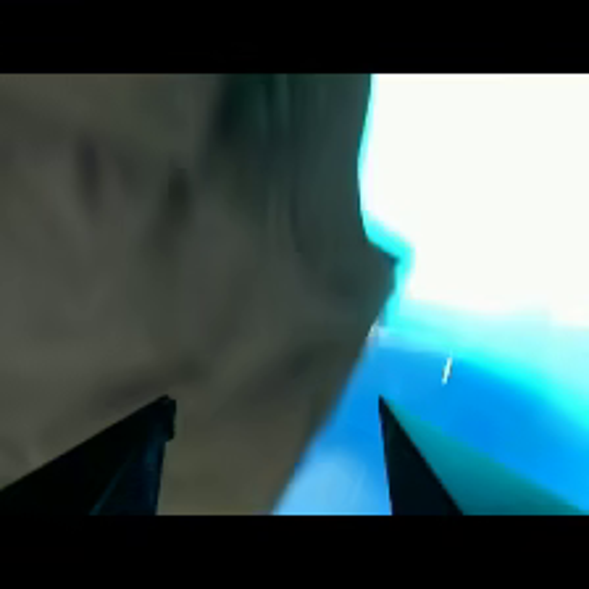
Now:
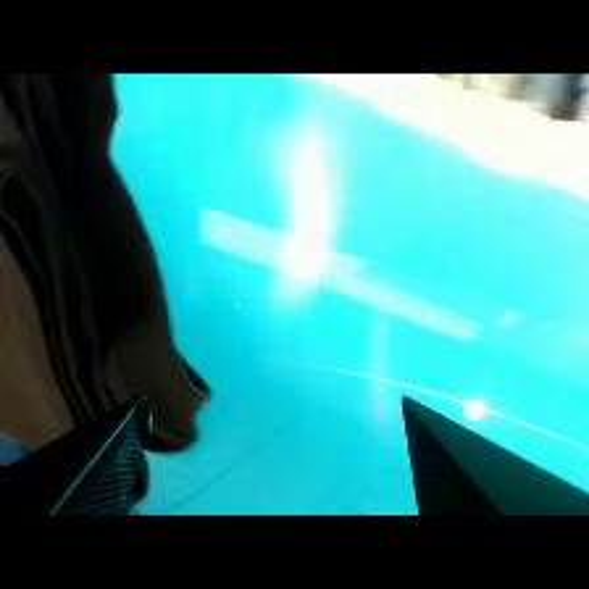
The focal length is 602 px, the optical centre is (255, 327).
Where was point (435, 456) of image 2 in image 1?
on the gripper
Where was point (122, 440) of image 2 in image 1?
on the gripper
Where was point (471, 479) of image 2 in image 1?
on the gripper
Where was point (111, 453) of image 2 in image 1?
on the gripper
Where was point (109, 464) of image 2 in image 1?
on the gripper
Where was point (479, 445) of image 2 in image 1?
on the gripper
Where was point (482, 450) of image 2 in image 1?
on the gripper
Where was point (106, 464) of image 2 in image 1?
on the gripper
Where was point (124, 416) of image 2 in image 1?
on the gripper
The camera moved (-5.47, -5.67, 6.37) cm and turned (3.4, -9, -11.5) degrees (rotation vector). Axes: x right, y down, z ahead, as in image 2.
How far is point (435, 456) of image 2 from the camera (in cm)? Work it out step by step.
Same point in image 1: it moves with the camera, so can't triangulate
Estimated depth ≈ 14.3 cm
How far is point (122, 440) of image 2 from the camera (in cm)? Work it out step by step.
Same point in image 1: it moves with the camera, so can't triangulate
Estimated depth ≈ 14.3 cm
